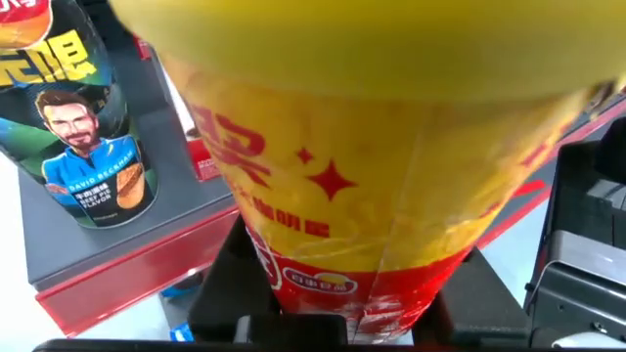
Say whether the spot at pixel (x=71, y=37) is located less than 81 millimetres from the camera that shot this.
Answer:
No.
Which has the larger distance to the camera, the spot at pixel (x=207, y=248) or the spot at pixel (x=142, y=110)?
Answer:
The spot at pixel (x=142, y=110).
Depth reading at the spot at pixel (x=109, y=174)?
Answer:
201 millimetres.
Kindly provide the distance between the spot at pixel (x=142, y=110) and the spot at pixel (x=207, y=248).
Answer:
162 millimetres.
For this image, determine the depth of the spot at pixel (x=182, y=201).
Answer:
251 millimetres.
